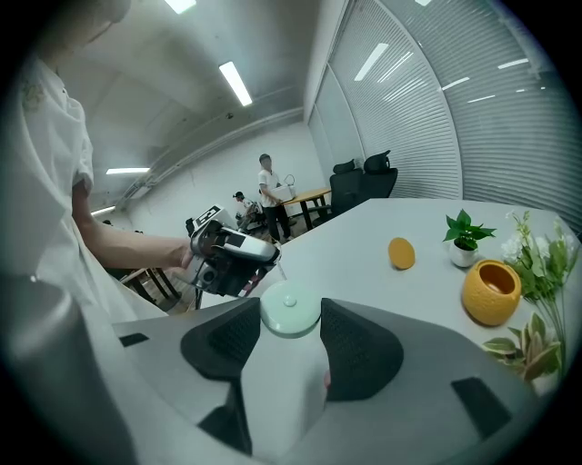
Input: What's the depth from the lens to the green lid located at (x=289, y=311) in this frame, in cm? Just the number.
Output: 9.7
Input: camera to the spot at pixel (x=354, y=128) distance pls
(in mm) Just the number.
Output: 1385
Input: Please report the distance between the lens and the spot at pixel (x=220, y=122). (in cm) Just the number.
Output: 256.3
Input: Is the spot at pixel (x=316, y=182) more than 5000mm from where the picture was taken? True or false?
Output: false
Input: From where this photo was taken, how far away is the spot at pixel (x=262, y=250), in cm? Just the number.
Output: 18.3
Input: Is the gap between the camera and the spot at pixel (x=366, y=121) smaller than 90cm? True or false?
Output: false
